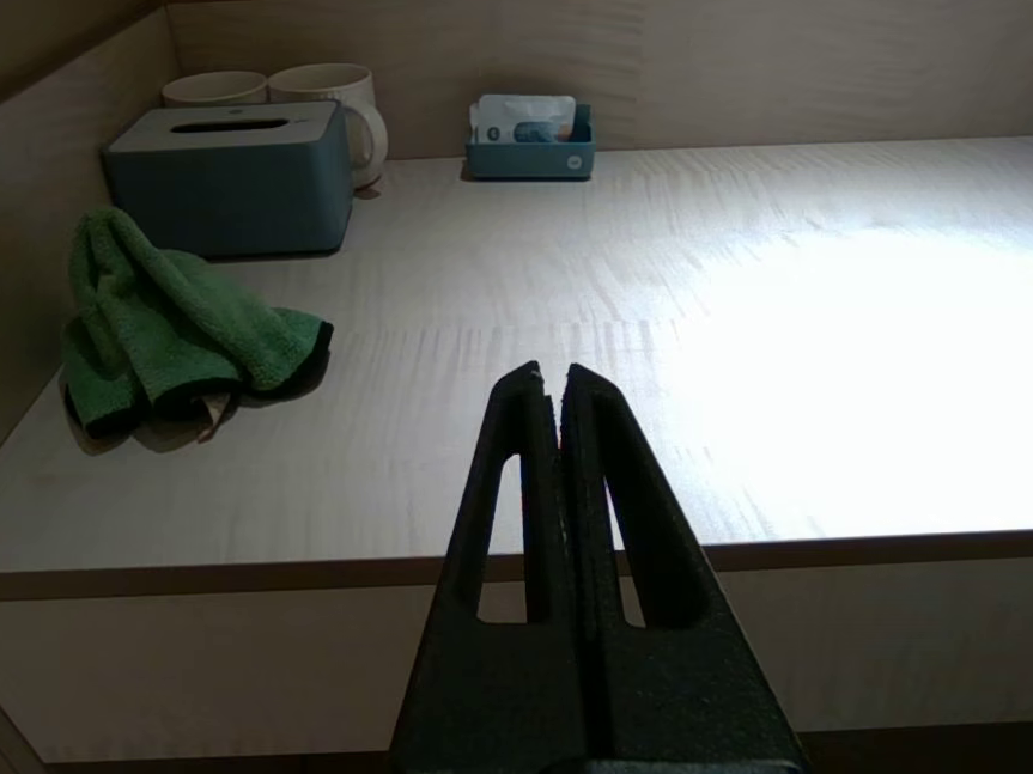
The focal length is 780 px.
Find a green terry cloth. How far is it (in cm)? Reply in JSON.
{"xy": [175, 340], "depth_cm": 44.4}
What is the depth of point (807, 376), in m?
0.46
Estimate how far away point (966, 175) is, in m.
0.70
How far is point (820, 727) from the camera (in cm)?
45.0
